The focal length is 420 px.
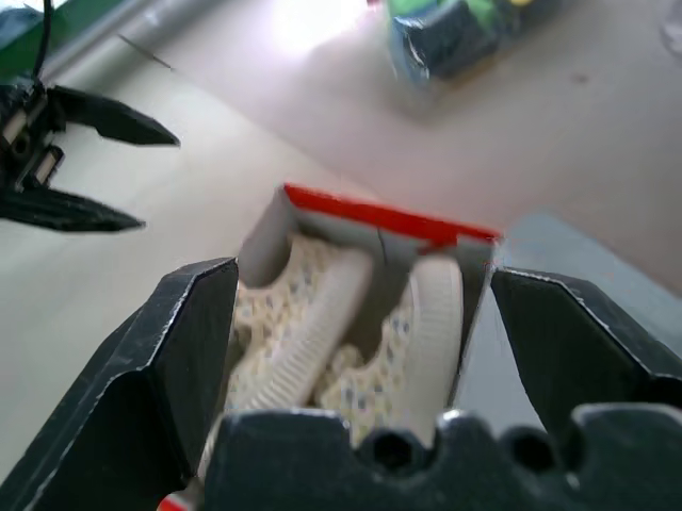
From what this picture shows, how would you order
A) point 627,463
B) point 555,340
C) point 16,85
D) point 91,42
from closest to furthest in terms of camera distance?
point 627,463 < point 555,340 < point 16,85 < point 91,42

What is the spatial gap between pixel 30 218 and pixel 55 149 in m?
0.06

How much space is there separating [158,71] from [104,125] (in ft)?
0.86

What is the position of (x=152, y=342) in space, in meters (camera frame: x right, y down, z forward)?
(-0.027, 0.013, 0.061)

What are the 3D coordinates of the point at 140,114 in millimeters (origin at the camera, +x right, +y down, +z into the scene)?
(-130, -93, 277)

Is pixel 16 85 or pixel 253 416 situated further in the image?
pixel 16 85

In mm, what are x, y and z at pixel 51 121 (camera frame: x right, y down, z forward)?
(-179, -84, 261)

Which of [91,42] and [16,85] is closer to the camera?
[16,85]

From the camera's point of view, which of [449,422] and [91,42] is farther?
[91,42]

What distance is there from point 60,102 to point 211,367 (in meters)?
0.27

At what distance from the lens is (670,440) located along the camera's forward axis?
51 millimetres

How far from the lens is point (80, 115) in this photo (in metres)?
0.27

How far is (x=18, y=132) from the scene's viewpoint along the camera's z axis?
0.773 ft

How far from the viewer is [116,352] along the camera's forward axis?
6.0cm

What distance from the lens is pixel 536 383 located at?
3.24 inches

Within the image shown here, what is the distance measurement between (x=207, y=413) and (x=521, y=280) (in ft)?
0.22

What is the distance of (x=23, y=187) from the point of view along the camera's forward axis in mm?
235

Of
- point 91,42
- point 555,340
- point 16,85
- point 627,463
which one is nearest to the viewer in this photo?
point 627,463

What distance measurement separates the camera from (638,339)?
0.06 meters

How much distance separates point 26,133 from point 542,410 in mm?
290

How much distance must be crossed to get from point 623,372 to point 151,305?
74 millimetres

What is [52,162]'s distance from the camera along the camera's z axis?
25.9 centimetres

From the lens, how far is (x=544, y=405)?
80mm
